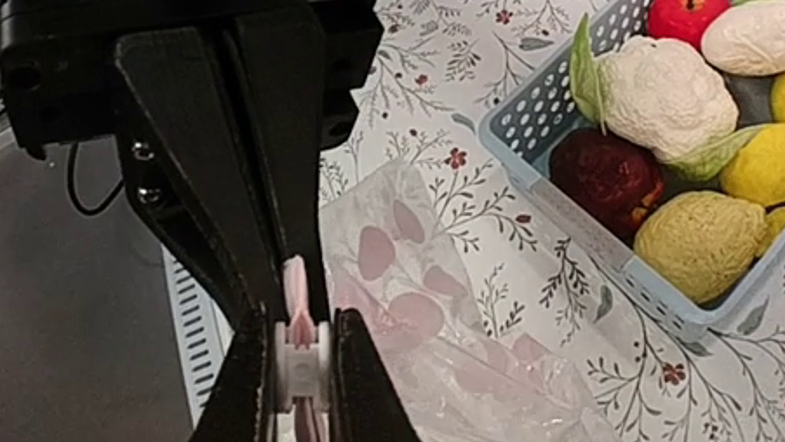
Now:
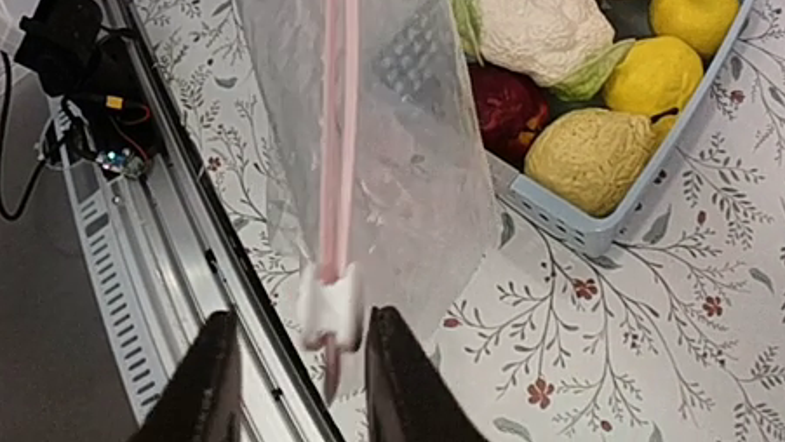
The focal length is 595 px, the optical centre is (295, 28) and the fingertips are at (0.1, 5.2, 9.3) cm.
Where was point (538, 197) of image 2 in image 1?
[645, 278]
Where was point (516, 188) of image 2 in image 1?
[626, 268]
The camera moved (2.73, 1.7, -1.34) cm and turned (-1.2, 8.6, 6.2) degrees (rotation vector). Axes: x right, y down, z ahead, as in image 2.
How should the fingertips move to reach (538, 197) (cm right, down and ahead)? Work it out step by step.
Same point in image 1: (645, 278)
Lens distortion: too large to triangulate
Estimated depth ~ 30.3 cm
Right of the camera ~ 13.6 cm
Down from the camera ~ 9.4 cm
Offset = (right, down, depth) - fingertips = (13.6, 9.4, 30.3) - (0.1, 5.2, 9.3) = (13.5, 4.2, 21.0) cm
Between the fingers? no
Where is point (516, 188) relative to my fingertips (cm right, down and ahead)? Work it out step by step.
Same point in image 1: (626, 268)
Lens distortion: too large to triangulate
Estimated depth ~ 31.2 cm
Right of the camera ~ 12.5 cm
Down from the camera ~ 9.1 cm
Offset = (right, down, depth) - fingertips = (12.5, 9.1, 31.2) - (0.1, 5.2, 9.3) = (12.4, 3.9, 21.9) cm
Between the fingers? no
